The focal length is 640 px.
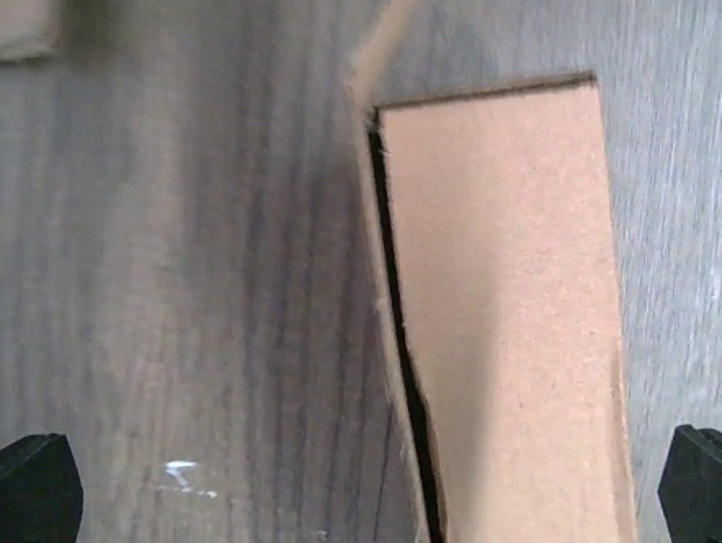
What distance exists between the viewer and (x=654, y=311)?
235mm

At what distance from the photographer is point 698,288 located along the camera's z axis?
0.761 ft

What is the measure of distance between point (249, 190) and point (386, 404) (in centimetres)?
9.9

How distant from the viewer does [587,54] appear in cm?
22.5

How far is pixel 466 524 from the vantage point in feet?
0.51

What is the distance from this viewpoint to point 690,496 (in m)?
0.09

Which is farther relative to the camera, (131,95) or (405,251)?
(131,95)

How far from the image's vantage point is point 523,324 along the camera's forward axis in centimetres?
14.7

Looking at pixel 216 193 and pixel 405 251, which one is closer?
pixel 405 251

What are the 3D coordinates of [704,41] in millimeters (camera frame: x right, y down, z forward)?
(122, -81, 220)

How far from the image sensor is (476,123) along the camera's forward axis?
142 mm

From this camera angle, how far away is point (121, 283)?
258 millimetres

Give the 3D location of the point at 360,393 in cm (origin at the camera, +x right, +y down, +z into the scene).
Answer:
(0.0, 4.7, 25.3)

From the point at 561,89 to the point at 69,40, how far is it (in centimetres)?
19.8

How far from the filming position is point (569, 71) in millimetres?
226

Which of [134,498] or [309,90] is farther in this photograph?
[134,498]

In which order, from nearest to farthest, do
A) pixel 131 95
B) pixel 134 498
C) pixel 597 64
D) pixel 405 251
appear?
pixel 405 251 < pixel 597 64 < pixel 131 95 < pixel 134 498

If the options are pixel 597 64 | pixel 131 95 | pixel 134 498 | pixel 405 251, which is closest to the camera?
pixel 405 251

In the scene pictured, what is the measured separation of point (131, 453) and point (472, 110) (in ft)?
0.68

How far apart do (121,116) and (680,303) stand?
22.4cm

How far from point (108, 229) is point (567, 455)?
19.2cm

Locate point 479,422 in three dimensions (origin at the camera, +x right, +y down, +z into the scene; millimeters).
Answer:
(28, 35, 151)

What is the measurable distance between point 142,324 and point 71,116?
8.7cm
